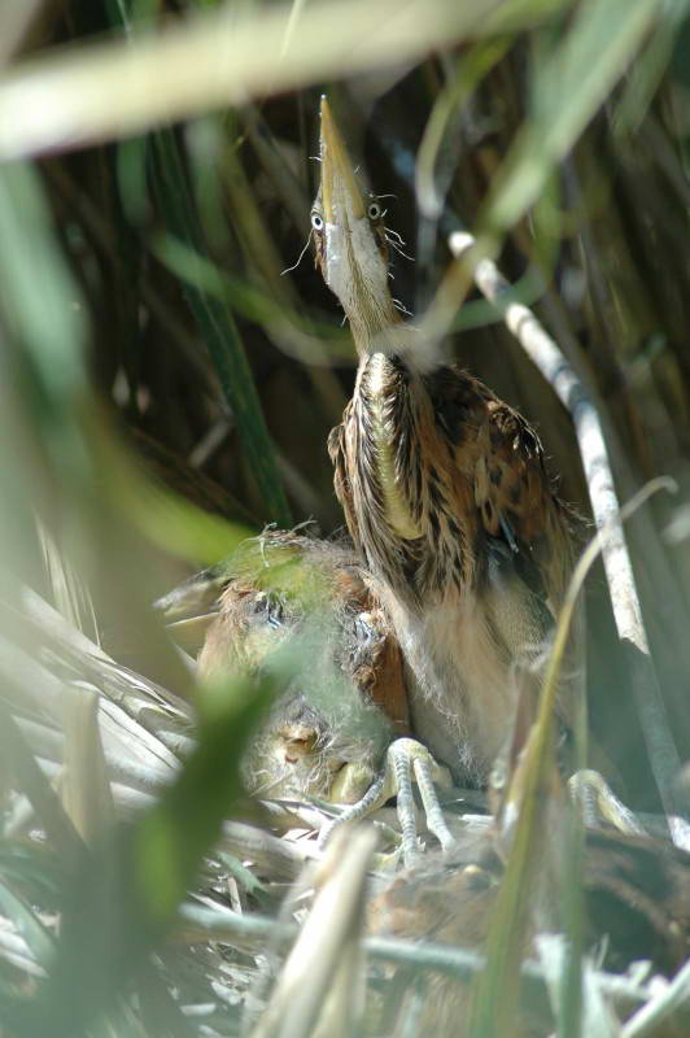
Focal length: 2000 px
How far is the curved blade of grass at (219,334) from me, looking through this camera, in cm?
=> Around 73.2 centimetres.
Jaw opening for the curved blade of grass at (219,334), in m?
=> Around 0.012 metres.
